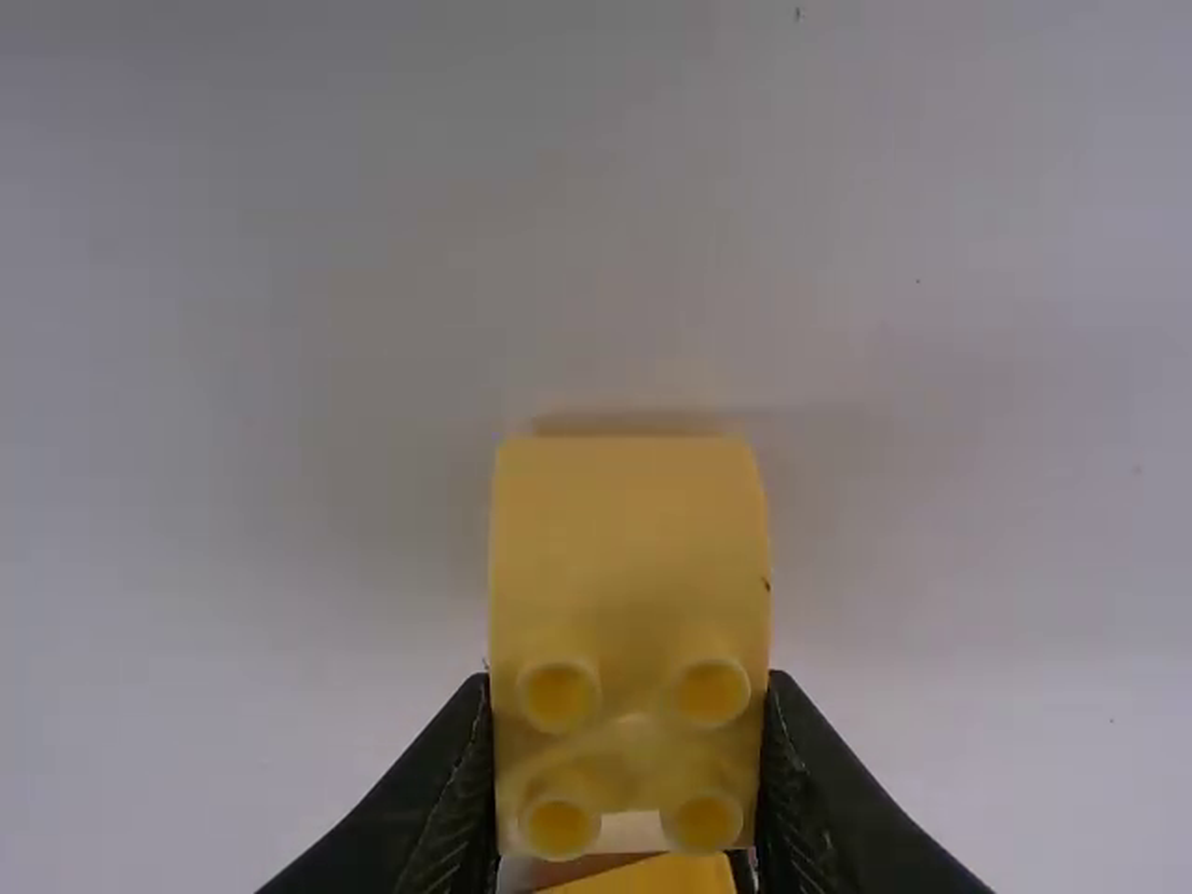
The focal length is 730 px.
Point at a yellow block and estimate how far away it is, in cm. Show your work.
Position in the image: (630, 548)
Edge pixels: (629, 438), (629, 850)
Apparent size = 850 - 438 = 412 px
Physical size: about 5.0 cm
Depth = focal length * physical size / apparent size = 730 * 5.0 / 412 = 8.9 cm
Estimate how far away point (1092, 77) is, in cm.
8.1
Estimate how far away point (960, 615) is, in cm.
12.8
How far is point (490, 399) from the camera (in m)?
0.097
